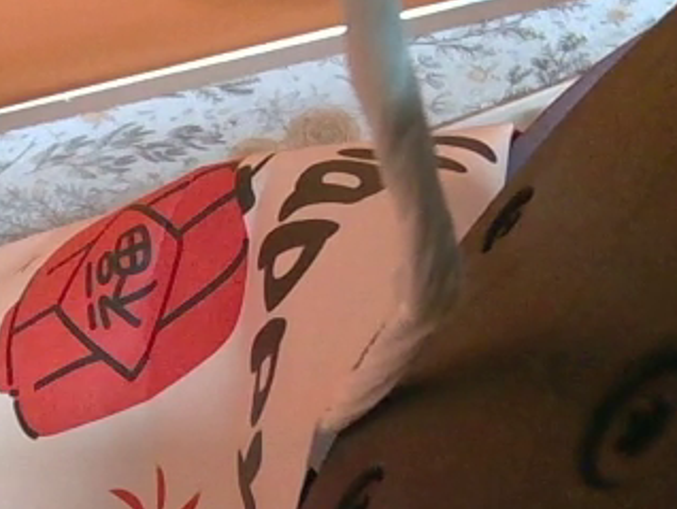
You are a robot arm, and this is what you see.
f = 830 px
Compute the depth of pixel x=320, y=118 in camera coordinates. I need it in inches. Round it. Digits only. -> 19
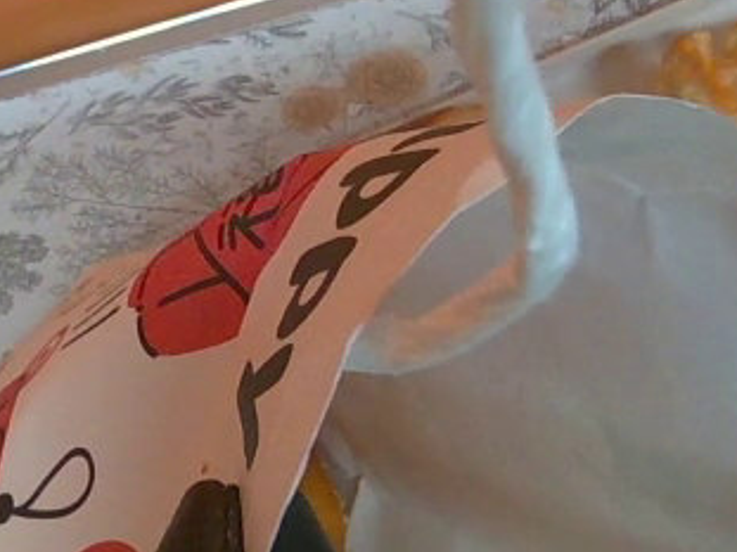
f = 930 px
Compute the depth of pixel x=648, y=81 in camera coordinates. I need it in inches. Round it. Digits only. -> 17
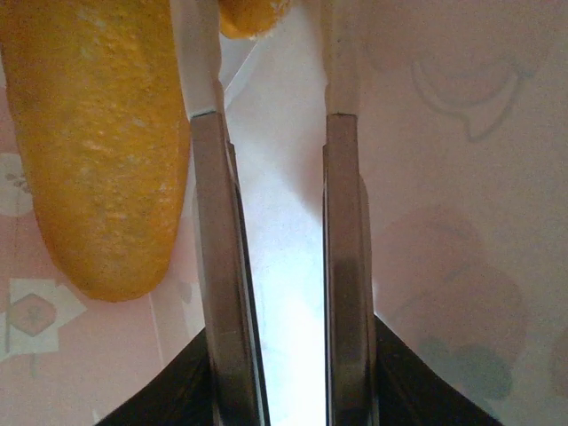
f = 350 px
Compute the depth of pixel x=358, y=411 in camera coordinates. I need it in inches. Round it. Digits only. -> 3
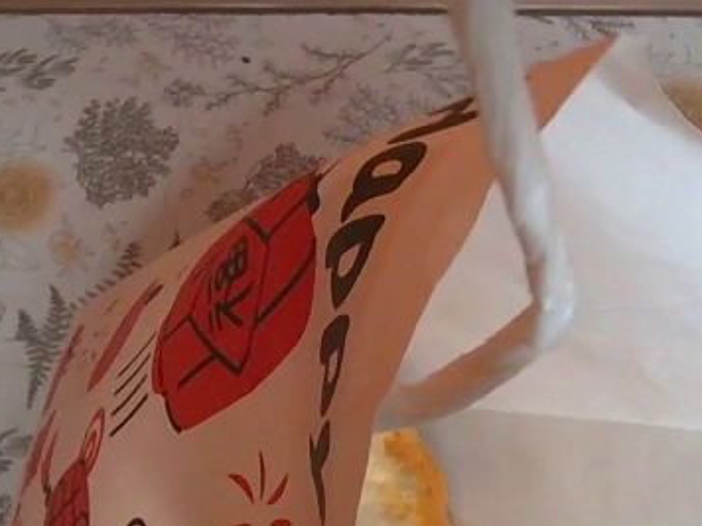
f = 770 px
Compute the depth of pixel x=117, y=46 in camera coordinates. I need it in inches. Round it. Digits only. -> 17
